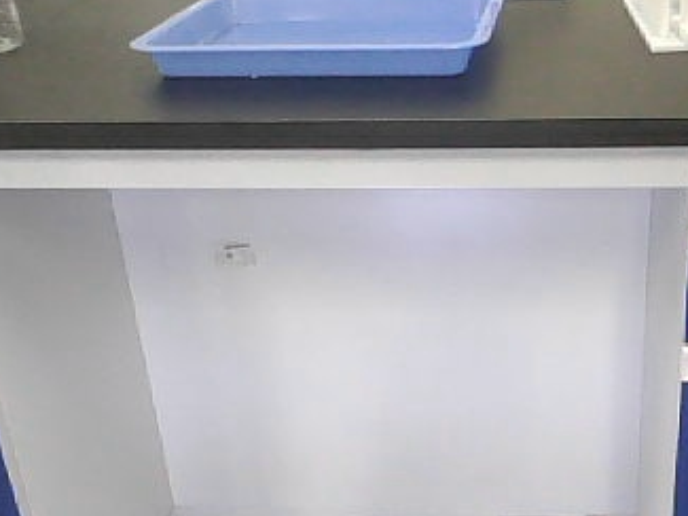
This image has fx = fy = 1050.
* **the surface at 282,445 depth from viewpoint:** 1.46 m.
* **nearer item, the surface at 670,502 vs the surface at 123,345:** The surface at 670,502.
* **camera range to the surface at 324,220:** 1.31 m.
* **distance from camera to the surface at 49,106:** 0.94 m.
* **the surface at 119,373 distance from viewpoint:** 1.36 m.
